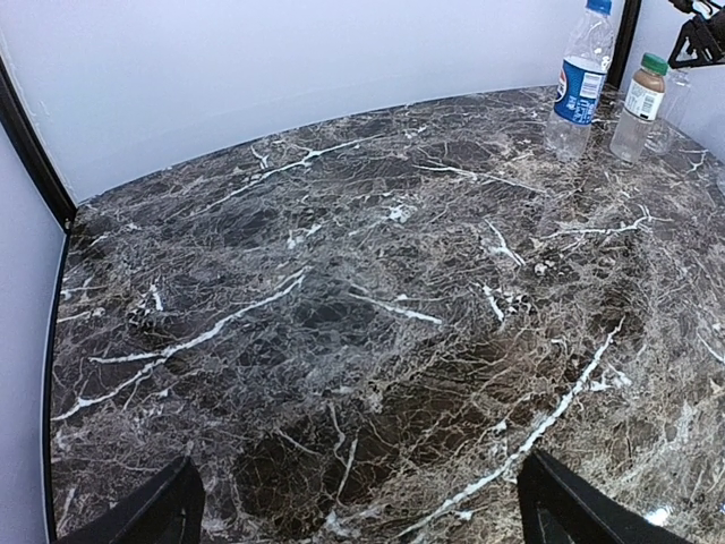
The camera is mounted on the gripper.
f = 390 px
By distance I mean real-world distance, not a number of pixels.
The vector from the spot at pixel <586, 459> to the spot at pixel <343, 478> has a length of 179 mm.
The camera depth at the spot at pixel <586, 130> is 429 mm.
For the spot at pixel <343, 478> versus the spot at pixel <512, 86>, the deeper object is the spot at pixel <512, 86>.
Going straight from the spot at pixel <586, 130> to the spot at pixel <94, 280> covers 636 mm.
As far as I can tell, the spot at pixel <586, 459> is 229 mm from the camera.
